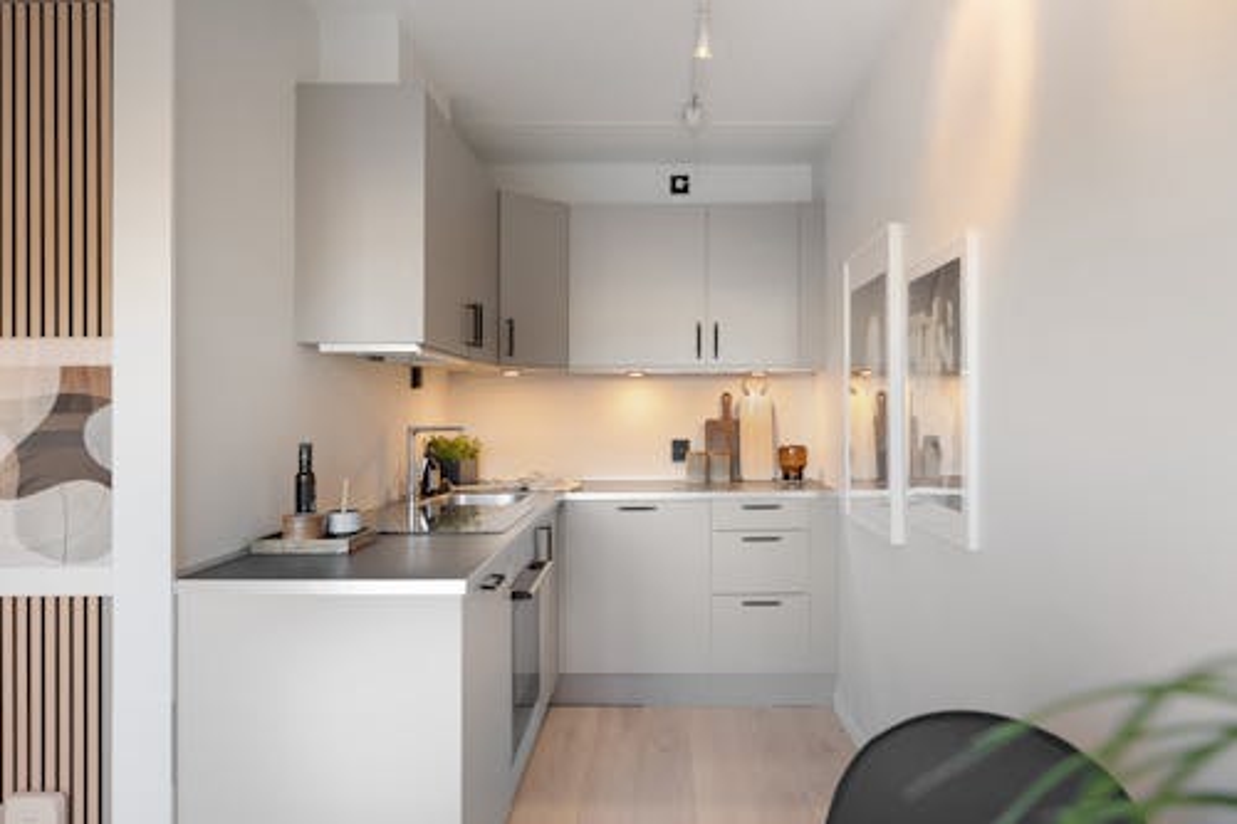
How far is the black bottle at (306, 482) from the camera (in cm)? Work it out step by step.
Endpoints: (305, 441), (305, 514)
True size ≈ 20.4 cm
Size in pixels = 514 - 441 = 73 px
Focal length ≈ 870 px
Distance = focal length × true size / size in pixels = 870 × 20.4 / 73 = 243.1 cm
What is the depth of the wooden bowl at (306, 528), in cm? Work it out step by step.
Endpoints: (281, 528), (325, 526)
True size ≈ 11.9 cm
Size in pixels = √((325 - 281)² + (528 - 526)²) = 44 px
Distance = focal length × true size / size in pixels = 870 × 11.9 / 44 = 235.3 cm
